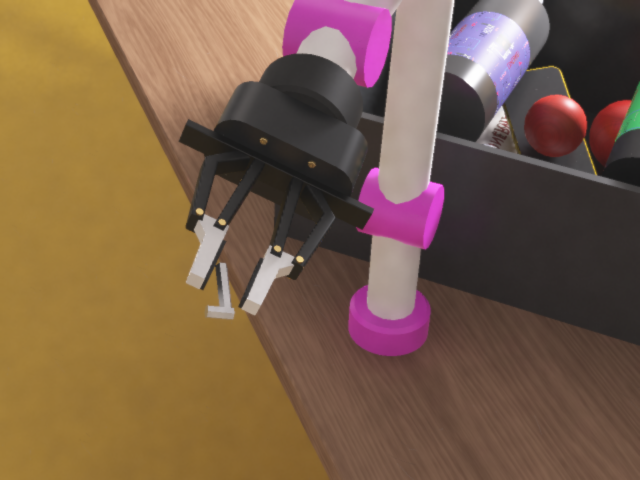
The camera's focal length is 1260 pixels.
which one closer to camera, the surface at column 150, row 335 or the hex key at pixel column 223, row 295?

hex key at pixel column 223, row 295

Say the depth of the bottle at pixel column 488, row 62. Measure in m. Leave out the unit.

1.24

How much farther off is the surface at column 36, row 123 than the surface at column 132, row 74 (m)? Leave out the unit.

1.14

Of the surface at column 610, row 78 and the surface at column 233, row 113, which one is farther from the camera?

surface at column 610, row 78

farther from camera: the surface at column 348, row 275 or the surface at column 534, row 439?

surface at column 348, row 275

